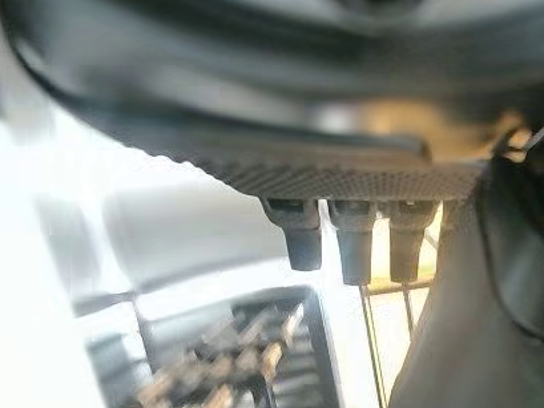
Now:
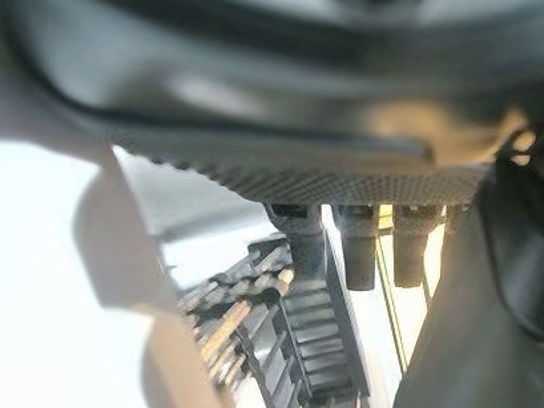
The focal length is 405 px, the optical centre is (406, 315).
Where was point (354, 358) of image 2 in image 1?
out of view
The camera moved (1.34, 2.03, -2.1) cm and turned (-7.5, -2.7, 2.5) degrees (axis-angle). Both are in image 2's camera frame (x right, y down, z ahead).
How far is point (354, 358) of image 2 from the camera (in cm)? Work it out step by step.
Same point in image 1: out of view, so can't triangulate
Depth ~ 49.6 cm
